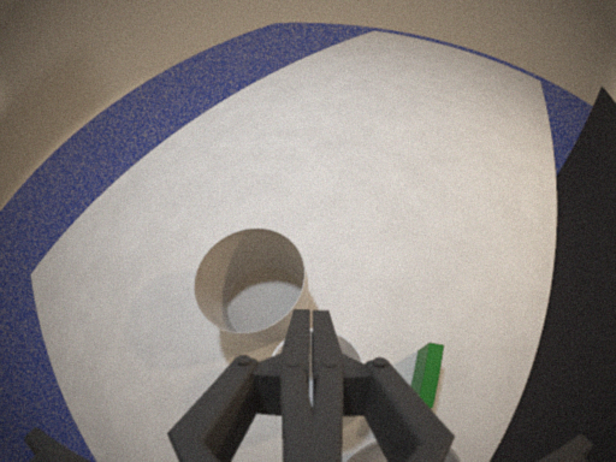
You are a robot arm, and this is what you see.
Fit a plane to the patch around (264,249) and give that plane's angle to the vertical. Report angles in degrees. 5 deg
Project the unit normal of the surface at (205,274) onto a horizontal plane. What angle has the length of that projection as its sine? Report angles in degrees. 89 deg
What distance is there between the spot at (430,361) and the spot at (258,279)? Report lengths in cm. 23 centimeters
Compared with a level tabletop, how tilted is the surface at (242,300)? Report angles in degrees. 0 deg
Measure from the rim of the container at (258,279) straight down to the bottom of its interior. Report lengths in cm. 8 centimeters
